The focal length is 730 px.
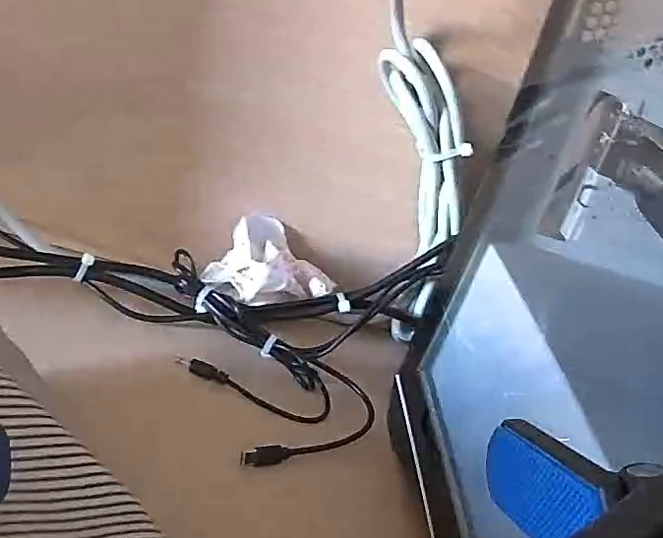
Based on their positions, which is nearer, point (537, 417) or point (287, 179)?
point (537, 417)

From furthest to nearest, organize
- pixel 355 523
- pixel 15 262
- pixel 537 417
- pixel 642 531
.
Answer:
1. pixel 15 262
2. pixel 355 523
3. pixel 537 417
4. pixel 642 531

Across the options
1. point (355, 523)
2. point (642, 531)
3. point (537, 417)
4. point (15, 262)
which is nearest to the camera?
point (642, 531)

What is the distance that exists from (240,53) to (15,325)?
19.4cm

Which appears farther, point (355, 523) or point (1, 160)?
point (1, 160)

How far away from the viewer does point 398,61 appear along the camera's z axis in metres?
0.38

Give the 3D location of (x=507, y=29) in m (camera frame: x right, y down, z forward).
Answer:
(0.102, -0.134, 0.393)

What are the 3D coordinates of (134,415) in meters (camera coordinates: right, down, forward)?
(-0.096, 0.072, 0.345)

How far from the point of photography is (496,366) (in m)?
0.33

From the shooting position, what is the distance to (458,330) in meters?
0.37

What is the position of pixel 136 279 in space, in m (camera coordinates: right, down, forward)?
(-0.115, 0.007, 0.422)

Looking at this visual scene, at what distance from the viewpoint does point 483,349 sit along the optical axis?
34.3 centimetres

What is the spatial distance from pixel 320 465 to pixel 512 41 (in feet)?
0.84

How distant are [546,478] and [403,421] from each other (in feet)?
0.92

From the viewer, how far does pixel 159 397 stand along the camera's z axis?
0.36 meters

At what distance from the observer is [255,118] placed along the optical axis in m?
0.41

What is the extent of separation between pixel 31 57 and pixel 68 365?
0.18 meters

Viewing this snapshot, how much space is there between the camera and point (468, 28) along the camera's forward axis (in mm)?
392

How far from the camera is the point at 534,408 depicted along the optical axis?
0.29 m

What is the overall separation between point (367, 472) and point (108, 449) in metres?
0.13

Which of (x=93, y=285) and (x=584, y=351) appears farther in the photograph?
(x=93, y=285)

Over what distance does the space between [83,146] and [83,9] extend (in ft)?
0.27

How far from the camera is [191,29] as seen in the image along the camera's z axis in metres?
0.39
